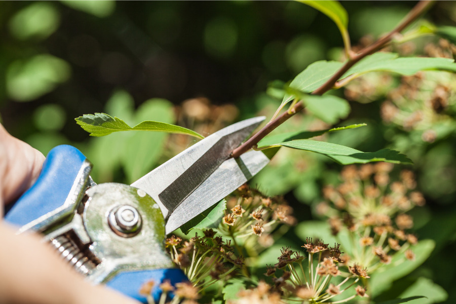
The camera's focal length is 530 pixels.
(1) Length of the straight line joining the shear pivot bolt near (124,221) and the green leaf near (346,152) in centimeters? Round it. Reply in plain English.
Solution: The distance is about 8 centimeters.
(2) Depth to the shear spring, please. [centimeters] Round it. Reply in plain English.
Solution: I'd estimate 18 centimeters.
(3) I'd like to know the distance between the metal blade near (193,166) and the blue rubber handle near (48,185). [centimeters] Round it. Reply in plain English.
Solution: About 5 centimeters, straight-line.
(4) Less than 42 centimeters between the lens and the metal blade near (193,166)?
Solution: Yes.
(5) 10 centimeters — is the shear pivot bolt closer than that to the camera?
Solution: No.
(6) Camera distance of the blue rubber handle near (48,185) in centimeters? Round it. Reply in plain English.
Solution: Around 18 centimeters.
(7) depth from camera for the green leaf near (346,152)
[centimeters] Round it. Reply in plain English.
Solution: 19 centimeters, roughly.
